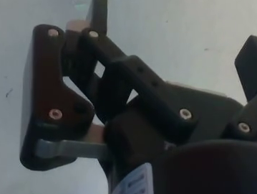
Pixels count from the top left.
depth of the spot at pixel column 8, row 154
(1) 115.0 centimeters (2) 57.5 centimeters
2
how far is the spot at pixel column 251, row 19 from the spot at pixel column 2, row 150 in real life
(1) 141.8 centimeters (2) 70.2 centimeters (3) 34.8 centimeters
3
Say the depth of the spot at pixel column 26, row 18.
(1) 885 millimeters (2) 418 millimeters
2
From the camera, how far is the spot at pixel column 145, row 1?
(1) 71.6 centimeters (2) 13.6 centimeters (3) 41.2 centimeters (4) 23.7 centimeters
3
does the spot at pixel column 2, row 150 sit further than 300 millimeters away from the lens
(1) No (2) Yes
2
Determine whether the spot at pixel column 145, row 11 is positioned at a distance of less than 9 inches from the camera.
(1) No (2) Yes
1
